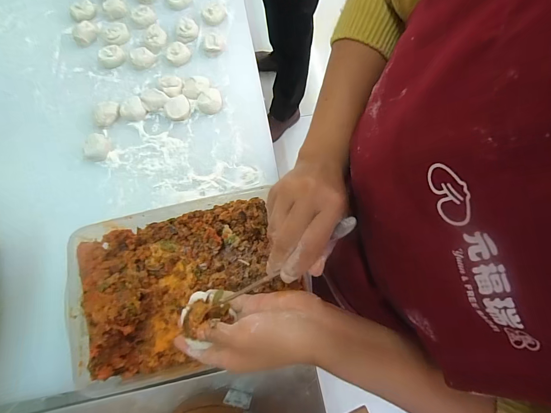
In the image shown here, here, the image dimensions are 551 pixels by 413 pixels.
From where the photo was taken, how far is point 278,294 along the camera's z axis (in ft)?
0.920

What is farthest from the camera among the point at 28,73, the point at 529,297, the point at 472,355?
the point at 28,73

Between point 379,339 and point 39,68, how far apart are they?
0.709m

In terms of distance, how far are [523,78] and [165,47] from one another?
597 mm

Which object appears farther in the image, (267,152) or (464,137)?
(267,152)

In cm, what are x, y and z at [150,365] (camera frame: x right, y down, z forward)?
(-14.4, 18.4, 35.5)

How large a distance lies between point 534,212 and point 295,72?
1.169m

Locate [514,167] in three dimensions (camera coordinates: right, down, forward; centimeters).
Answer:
(9.6, -1.6, 12.5)

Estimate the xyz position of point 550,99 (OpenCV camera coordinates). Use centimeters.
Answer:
(9.5, -3.7, 10.7)

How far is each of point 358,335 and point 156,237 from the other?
0.273 meters

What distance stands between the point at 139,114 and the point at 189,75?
113mm

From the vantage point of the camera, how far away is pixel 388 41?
30.7 cm

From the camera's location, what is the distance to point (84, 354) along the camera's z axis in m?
0.338

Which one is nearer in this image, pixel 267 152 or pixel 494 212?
pixel 494 212

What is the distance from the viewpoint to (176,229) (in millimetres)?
395

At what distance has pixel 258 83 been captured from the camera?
1.827 feet

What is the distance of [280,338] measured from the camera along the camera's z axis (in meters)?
0.238

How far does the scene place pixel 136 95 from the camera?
0.539m

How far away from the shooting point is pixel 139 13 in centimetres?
58.2

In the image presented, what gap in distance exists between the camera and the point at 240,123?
0.528 meters

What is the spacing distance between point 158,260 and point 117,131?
26.7 cm

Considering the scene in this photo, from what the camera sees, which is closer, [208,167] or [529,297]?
[529,297]

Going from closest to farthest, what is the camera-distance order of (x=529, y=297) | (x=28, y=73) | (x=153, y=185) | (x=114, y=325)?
(x=529, y=297) < (x=114, y=325) < (x=153, y=185) < (x=28, y=73)
